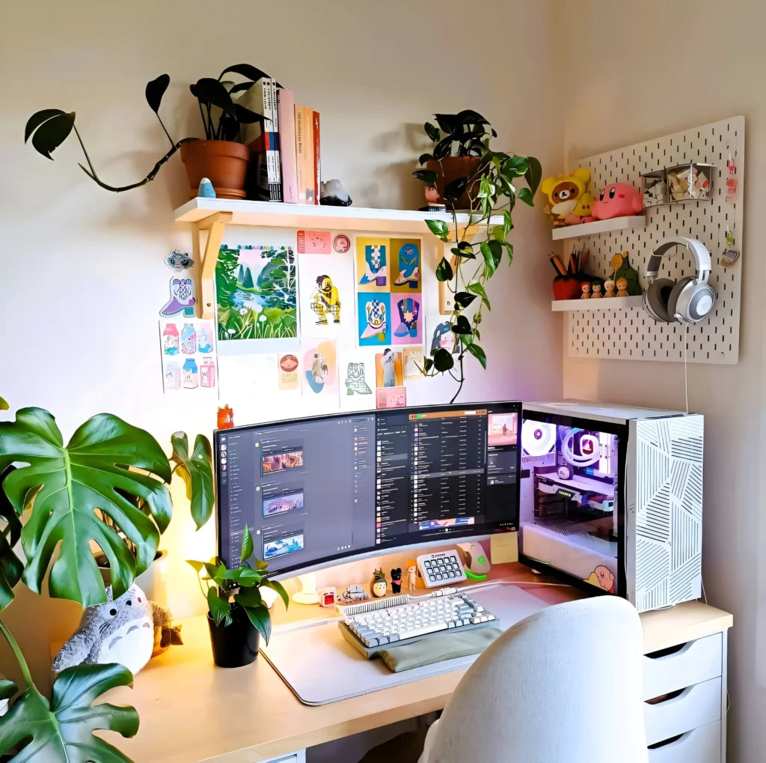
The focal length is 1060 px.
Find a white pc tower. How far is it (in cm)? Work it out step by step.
Location: (614, 499)
Endpoints: (548, 403), (684, 600)
Apparent size = √((684 − 548)² + (600 − 403)²) = 239 px
Real size ≈ 57.1 cm
Distance from the camera = focal length × real size ÷ apparent size = 1060 × 57.1 ÷ 239 = 253.2 cm
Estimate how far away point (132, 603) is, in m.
2.26
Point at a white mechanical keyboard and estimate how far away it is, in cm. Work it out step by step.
Location: (409, 618)
Endpoints: (340, 630), (490, 612)
Apparent size = √((490 − 340)² + (630 − 612)²) = 151 px
Real size ≈ 34.3 cm
Distance from the camera = focal length × real size ÷ apparent size = 1060 × 34.3 ÷ 151 = 240.8 cm
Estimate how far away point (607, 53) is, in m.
2.83
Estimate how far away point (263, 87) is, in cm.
232.3
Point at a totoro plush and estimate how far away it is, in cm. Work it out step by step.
Location: (114, 632)
Endpoints: (53, 666), (161, 607)
Apparent size = √((161 − 53)² + (666 − 607)²) = 123 px
Real size ≈ 25.8 cm
Distance from the camera = focal length × real size ÷ apparent size = 1060 × 25.8 ÷ 123 = 222.3 cm
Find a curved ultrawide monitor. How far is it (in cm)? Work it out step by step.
Location: (369, 482)
Endpoints: (219, 503), (520, 462)
Apparent size = √((520 − 219)² + (503 − 462)²) = 304 px
Real size ≈ 72.2 cm
Distance from the camera = focal length × real size ÷ apparent size = 1060 × 72.2 ÷ 304 = 251.8 cm
